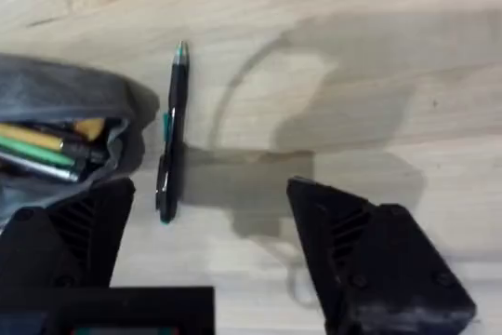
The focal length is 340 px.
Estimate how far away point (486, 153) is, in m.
0.221
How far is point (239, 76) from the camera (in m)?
0.252
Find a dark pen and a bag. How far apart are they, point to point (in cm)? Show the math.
Dark pen: at (170, 130), depth ~ 26.5 cm
Bag: at (9, 93), depth ~ 21.4 cm
Gap in the image plane ~ 9.8 cm
Depth gap = 26.5 - 21.4 = 5.1 cm
Straight-line distance = sqrt(gap in the image plane**2 + depth gap**2) = sqrt(9.8**2 + 5.1**2) = 11.0 cm
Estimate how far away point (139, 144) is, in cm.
28.4
